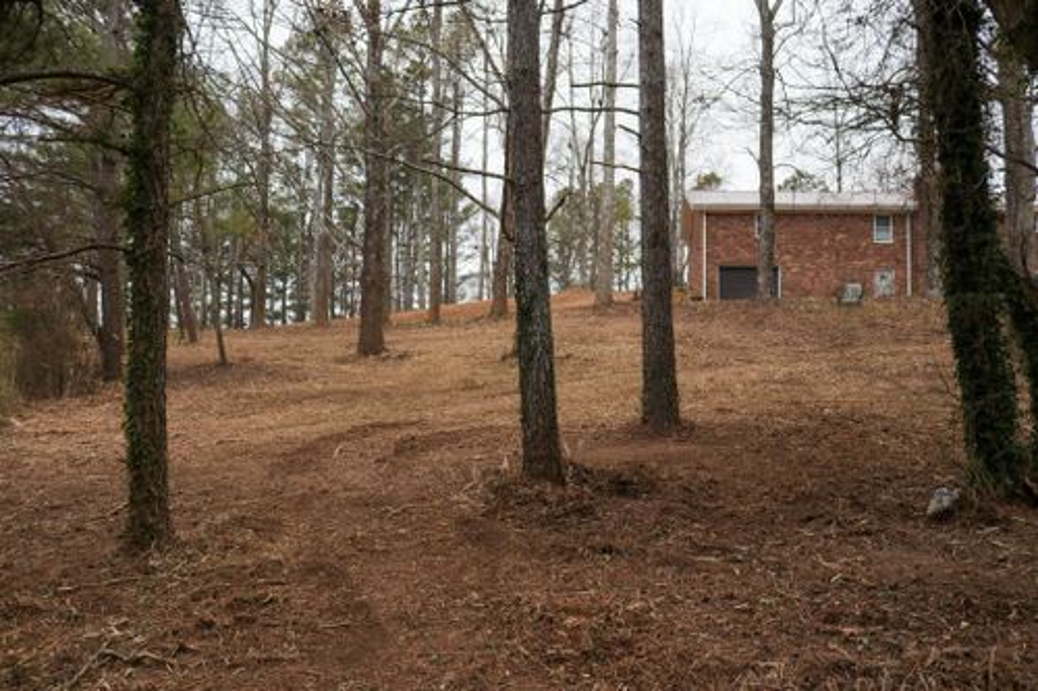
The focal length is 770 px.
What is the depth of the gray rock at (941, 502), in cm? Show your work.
Endpoints: (928, 501), (959, 501)
Real size ≈ 19.6 cm
Apparent size = 959 - 928 = 31 px
Depth = focal length * real size / apparent size = 770 * 19.6 / 31 = 486.8 cm
